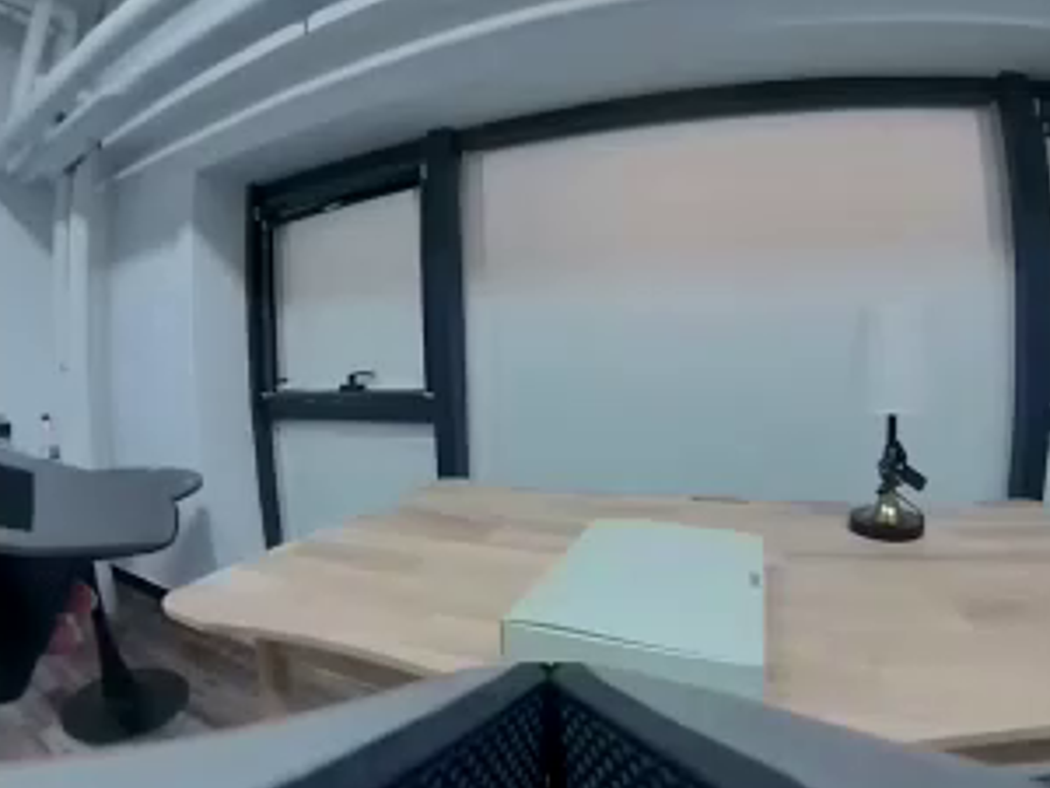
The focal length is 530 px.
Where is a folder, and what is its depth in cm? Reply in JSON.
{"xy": [652, 593], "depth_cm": 53.0}
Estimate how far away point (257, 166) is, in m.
1.655
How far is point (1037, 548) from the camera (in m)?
0.639
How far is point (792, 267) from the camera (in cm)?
129.2
